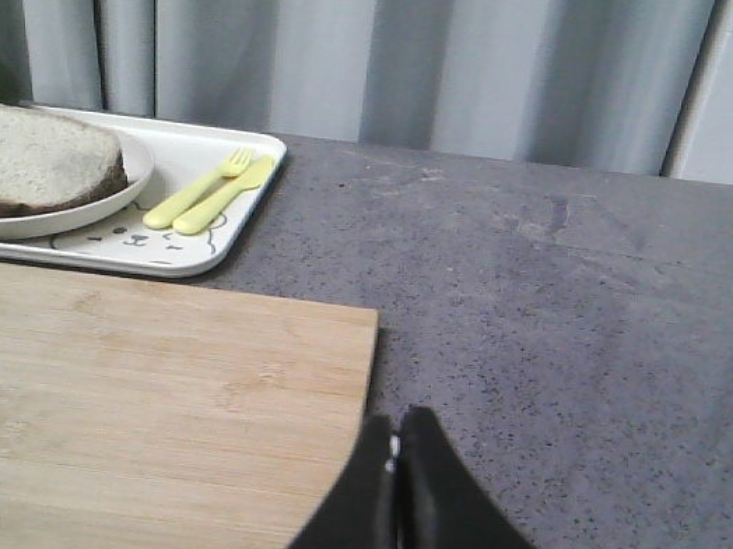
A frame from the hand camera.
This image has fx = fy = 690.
1. Tell me the distance from the viewpoint to point (3, 49). Reply in plain English.
The depth of point (3, 49) is 77.3 centimetres.
2. Which is more close to camera, point (319, 44) or point (37, 375)? Reply in plain English.
When point (319, 44) and point (37, 375) are compared by distance to the camera, the closer is point (37, 375).
3. Distance to point (487, 196) exceeds distance to point (223, 513) by how much? Reply in plain English.
The distance from the camera to point (487, 196) exceeds that to point (223, 513) by 35.1 centimetres.
4. Estimate the distance between the camera and point (663, 263). Reply in plain English.
The depth of point (663, 263) is 55.7 centimetres.
